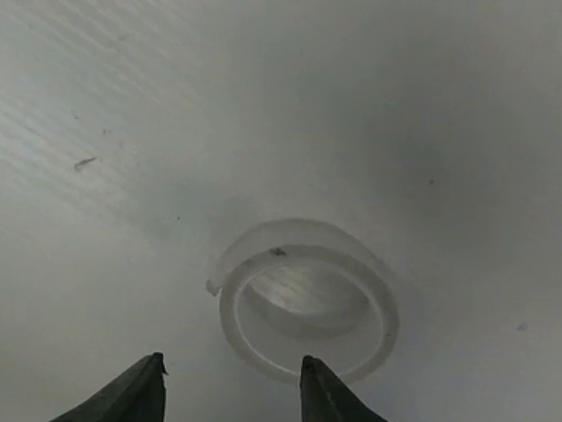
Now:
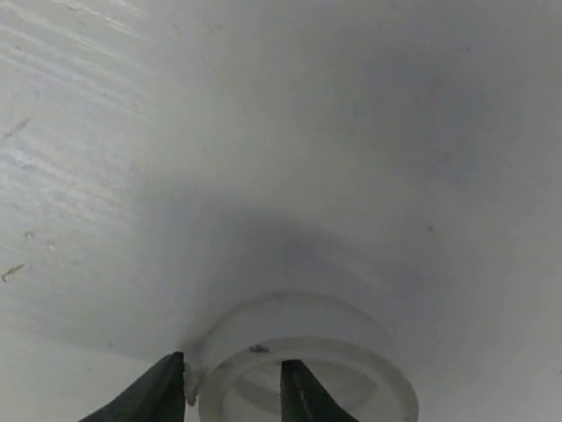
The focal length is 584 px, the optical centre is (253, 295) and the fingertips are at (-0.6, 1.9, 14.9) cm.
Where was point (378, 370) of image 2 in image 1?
[371, 289]
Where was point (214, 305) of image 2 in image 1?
[244, 218]
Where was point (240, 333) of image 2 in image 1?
[263, 243]
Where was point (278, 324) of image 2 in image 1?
[294, 239]
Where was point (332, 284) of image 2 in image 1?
[343, 218]
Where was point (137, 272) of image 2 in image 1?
[186, 180]
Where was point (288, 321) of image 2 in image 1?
[303, 238]
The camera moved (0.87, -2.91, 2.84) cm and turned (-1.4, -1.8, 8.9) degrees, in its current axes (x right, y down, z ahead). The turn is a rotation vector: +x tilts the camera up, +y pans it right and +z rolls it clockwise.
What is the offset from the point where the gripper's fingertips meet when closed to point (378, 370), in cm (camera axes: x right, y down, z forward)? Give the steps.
Match in image 1: (371, 289)
Lens distortion: small
Without the rotation = (371, 289) rotated by (1.4, 1.8, -8.9) degrees = (387, 255)
Parallax in y = 255 − 370 = -115 px
Pixels from centre = 255 − 295 = -40 px
Depth = (focal length × move down − pixels from centre × move ahead) ÷ parallax = (584 × (-2.91) − (-40) × 2.84) ÷ (-115) = (-1699.44 − (-113.6)) ÷ (-115) = -1585.84 ÷ (-115) = 13.8 cm
Right of the camera = (x − centre x) × depth ÷ focal length = (378 − 253) × 13.8 ÷ 584 = 3.0 cm
Down from the camera = (y − centre y) × depth ÷ focal length = (370 − 295) × 13.8 ÷ 584 = 1.8 cm
From the fingertips = (right, down, depth) − fingertips = (3.0, 1.8, 13.8) − (-0.6, 1.9, 14.9) = (3.6, -0.1, -1.1) cm
Is that point where the fingertips would close? maybe
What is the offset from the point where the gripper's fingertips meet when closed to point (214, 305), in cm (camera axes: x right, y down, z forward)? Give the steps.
Match in image 1: (244, 218)
Lens distortion: small
Without the rotation = (244, 218) rotated by (1.4, 1.8, -8.9) degrees = (249, 204)
Parallax in y = 204 − 305 = -101 px
Pixels from centre = 204 − 295 = -91 px
Depth = (focal length × move down − pixels from centre × move ahead) ÷ parallax = (584 × (-2.91) − (-91) × 2.84) ÷ (-101) = (-1699.44 − (-258.44)) ÷ (-101) = -1441 ÷ (-101) = 14.3 cm
Right of the camera = (x − centre x) × depth ÷ focal length = (214 − 253) × 14.3 ÷ 584 = -1.0 cm
Down from the camera = (y − centre y) × depth ÷ focal length = (305 − 295) × 14.3 ÷ 584 = 0.2 cm
From the fingertips = (right, down, depth) − fingertips = (-1.0, 0.2, 14.3) − (-0.6, 1.9, 14.9) = (-0.4, -1.7, -0.6) cm
Is that point where the fingertips would close? maybe
